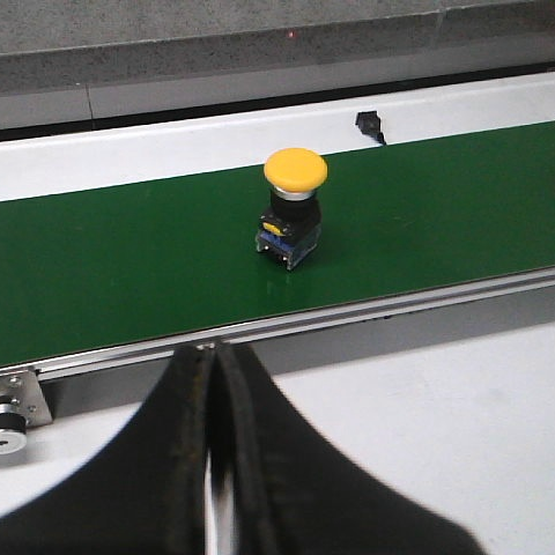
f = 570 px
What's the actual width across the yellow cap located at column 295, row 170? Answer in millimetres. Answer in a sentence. My estimate is 36 mm.
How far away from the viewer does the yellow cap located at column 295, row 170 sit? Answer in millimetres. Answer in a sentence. I'd estimate 326 mm.
